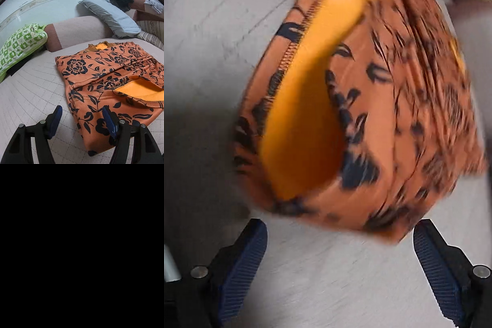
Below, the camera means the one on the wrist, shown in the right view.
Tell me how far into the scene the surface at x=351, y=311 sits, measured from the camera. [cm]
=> 18.7 centimetres.
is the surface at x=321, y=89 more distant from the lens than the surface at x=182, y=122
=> Yes.
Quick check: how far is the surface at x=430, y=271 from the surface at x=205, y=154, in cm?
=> 13.0 centimetres.
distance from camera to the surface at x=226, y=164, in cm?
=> 14.1 centimetres.
